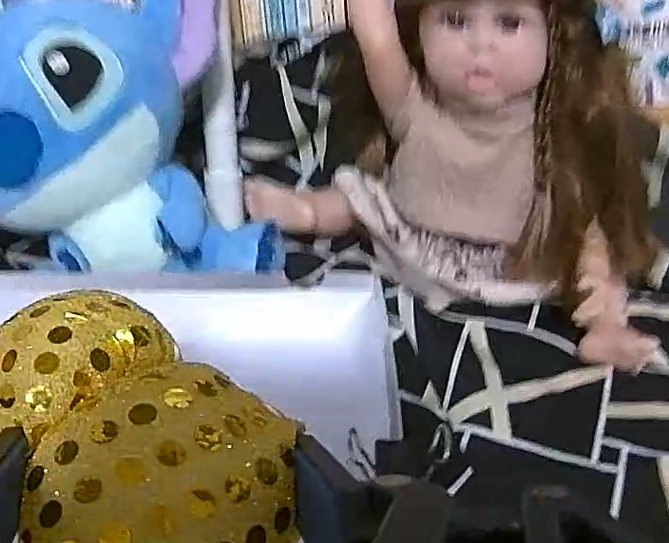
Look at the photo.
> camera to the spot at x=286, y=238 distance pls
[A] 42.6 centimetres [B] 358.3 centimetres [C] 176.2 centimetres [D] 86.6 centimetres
A
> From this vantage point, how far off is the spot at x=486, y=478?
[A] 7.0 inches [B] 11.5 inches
B
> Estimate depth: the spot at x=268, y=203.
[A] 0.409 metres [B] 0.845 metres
A
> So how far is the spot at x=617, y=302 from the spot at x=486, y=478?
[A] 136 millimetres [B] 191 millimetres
A
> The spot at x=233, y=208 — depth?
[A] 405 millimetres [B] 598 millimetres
A
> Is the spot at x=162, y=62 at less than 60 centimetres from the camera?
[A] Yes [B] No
A
